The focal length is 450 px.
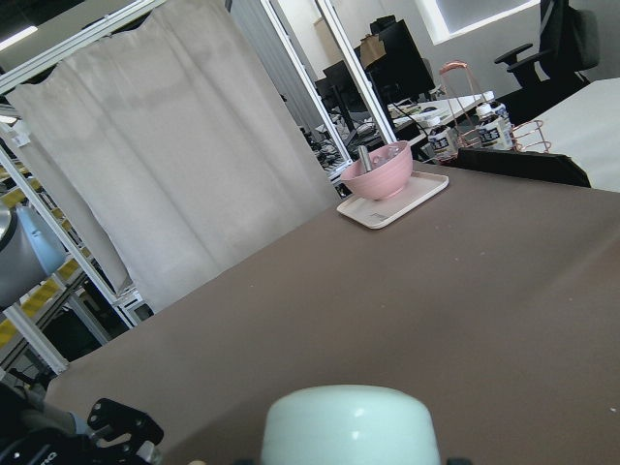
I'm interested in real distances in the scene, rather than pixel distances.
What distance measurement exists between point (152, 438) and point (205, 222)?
5.063ft

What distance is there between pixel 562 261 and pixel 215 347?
64.0 centimetres

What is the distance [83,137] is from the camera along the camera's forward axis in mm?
1699

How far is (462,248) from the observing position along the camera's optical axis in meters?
0.748

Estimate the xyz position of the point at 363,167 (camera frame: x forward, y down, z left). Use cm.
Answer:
(117.6, -16.8, -13.8)

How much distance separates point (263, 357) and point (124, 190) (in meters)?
1.249

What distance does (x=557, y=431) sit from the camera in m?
0.391

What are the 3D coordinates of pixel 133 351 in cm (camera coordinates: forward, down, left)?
(113.4, 30.4, 45.1)

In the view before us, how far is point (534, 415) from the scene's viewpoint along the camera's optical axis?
417mm

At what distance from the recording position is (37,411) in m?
0.362

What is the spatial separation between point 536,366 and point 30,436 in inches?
18.15

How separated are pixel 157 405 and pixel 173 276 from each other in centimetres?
109.9

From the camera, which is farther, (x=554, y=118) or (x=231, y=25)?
(x=231, y=25)

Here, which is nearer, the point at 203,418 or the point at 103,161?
the point at 203,418

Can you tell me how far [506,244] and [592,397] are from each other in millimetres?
319

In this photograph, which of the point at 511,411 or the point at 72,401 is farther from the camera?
the point at 72,401

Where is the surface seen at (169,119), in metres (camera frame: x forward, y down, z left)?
(1.764, -0.439, 0.560)

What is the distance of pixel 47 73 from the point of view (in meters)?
1.694

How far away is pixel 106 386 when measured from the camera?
1020 millimetres

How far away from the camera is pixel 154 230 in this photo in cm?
181.9

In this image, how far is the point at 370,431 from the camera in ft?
0.416

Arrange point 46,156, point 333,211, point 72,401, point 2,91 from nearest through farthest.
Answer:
point 72,401 < point 333,211 < point 2,91 < point 46,156

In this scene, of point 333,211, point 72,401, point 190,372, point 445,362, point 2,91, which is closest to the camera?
point 445,362
